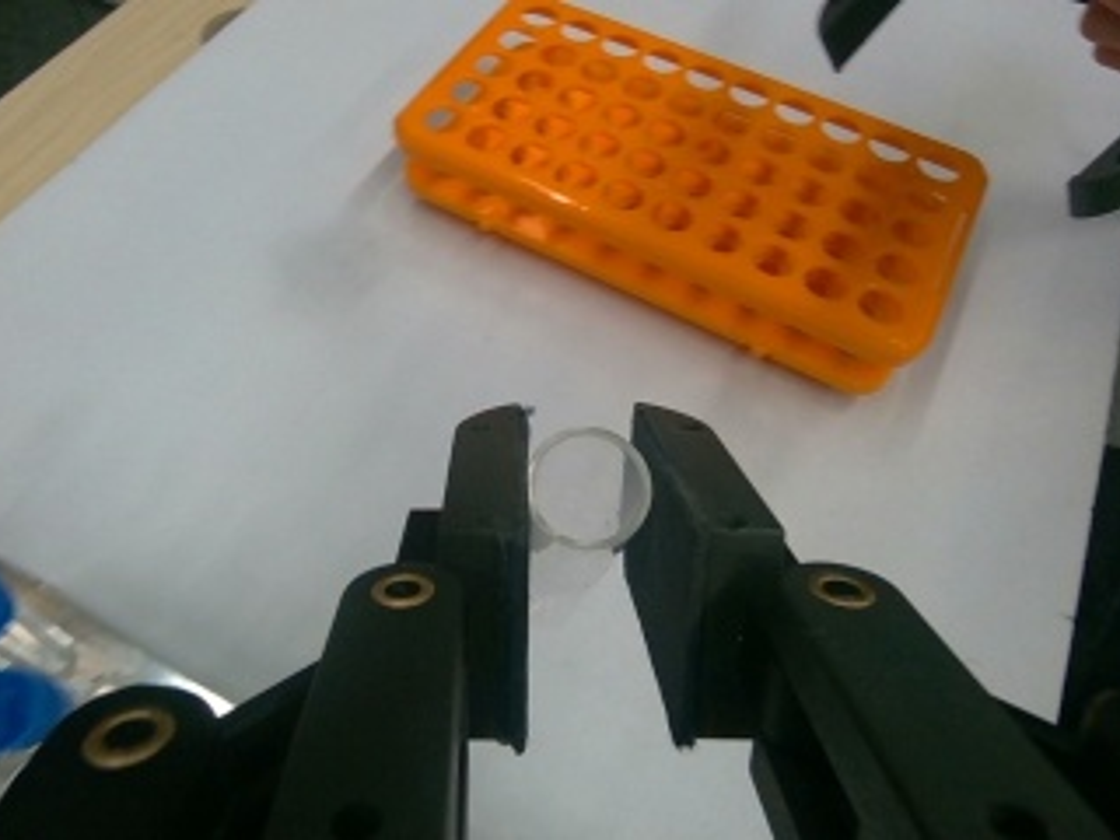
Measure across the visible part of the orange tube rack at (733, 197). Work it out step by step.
Actual size ≈ 24.0 cm
Opposite edges: (429, 86), (951, 289)
Size in the image = √((951 - 429)² + (289 - 86)²) = 560 px
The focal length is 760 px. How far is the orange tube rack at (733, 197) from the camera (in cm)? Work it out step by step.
Depth = focal length × actual size / size in the image = 760 × 24.0 / 560 = 32.6 cm
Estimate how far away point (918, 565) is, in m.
0.296
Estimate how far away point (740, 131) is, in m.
0.349
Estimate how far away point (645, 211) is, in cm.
31.6
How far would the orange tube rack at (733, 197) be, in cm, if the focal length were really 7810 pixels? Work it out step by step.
Depth = focal length × actual size / size in the image = 7810 × 24.0 / 560 = 334.7 cm
